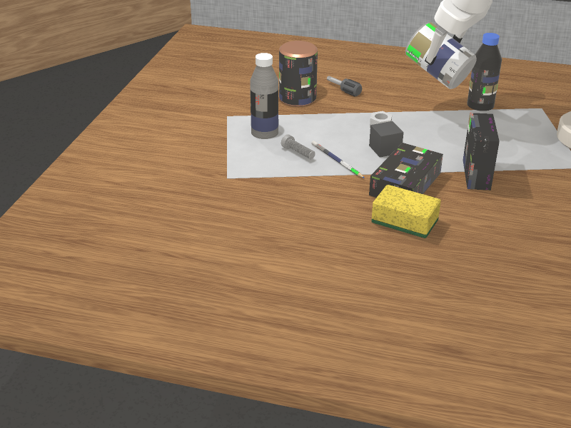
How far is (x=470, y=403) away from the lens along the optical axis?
3.225 feet

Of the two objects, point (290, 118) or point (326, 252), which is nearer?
point (326, 252)

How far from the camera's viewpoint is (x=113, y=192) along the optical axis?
1355 mm

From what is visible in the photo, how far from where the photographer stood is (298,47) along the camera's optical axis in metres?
1.573

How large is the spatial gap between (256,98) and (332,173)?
0.198 m

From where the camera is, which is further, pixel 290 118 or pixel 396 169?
pixel 290 118

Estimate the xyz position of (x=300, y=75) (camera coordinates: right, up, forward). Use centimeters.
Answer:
(2.9, 26.4, 156.7)

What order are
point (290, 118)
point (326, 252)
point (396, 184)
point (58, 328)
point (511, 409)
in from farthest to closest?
point (290, 118) → point (396, 184) → point (326, 252) → point (58, 328) → point (511, 409)

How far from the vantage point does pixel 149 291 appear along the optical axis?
1150mm

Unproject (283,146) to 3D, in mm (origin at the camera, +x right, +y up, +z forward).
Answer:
(-4, 121, 1469)

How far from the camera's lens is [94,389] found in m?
2.048

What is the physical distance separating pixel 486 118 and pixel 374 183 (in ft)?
0.741

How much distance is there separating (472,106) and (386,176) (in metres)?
0.373

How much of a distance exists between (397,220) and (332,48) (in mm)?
696

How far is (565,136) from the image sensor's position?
1.474 metres

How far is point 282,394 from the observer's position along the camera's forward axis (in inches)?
39.53

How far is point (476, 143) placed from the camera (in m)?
1.317
